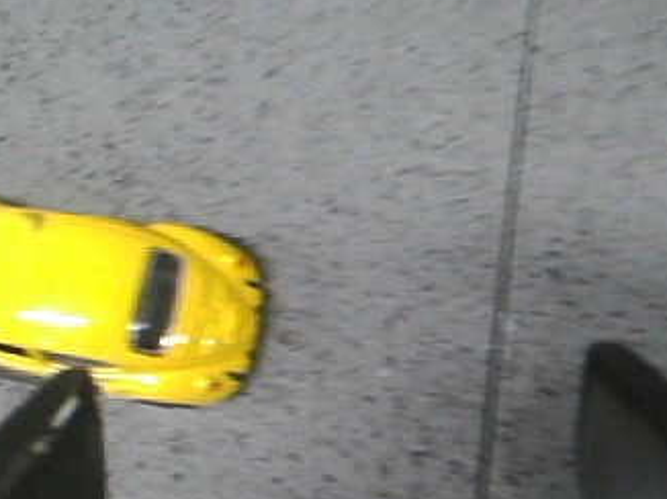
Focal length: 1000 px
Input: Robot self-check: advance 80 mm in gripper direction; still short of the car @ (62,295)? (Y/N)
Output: Y
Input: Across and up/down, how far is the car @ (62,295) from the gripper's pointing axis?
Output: left by 70 mm; down by 49 mm
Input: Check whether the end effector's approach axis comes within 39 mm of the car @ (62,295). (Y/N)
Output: N
